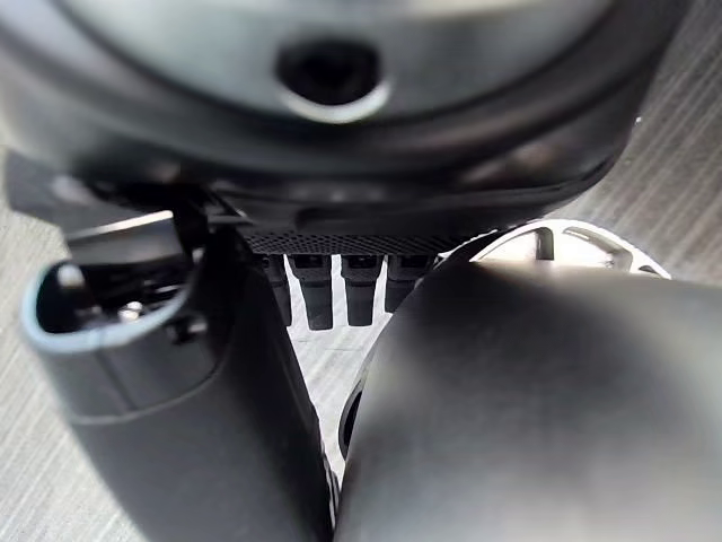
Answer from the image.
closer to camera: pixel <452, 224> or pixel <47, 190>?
pixel <47, 190>
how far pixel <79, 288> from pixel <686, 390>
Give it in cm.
12.5
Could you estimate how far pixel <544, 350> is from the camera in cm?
9.1
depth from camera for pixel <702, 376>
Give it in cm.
7.7
